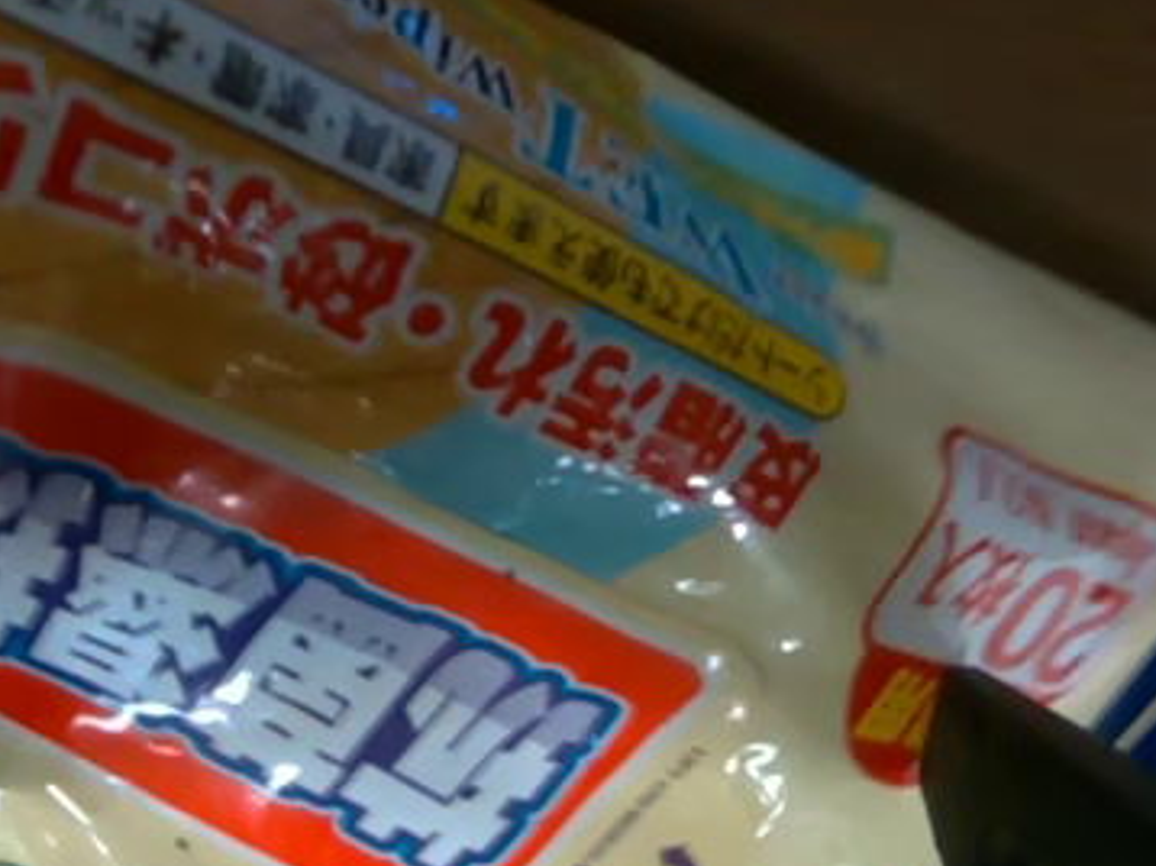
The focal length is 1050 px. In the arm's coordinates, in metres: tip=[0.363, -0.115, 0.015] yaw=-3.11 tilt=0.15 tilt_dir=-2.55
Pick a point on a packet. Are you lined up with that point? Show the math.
Packet: at (453, 473)
Where the gripper would land: (450, 729)
Gap right in the picture ≈ 0.001 m
Gap up in the picture ≈ 0.025 m
Picture right, in the arm's axes = (cos(yaw), sin(yaw)) = (cos(-3.11), sin(-3.11)) = (-1.000, -0.032)
Picture up, in the arm's axes = (-sin(yaw), cos(yaw)) = (0.032, -1.000)
Move = gap right × picture right + gap up × picture up = 0.001 × (-1.000, -0.032) + 0.025 × (0.032, -1.000) = (0.000, -0.025) m
New position = tip + move = (0.363, -0.115) + (0.000, -0.025) = (0.363, -0.140) m
Length of the move = √(0.000² + (-0.025)²) = 0.025 m
Lined up (within 0.02 m)? 0.025 ≥ 0.02, so no
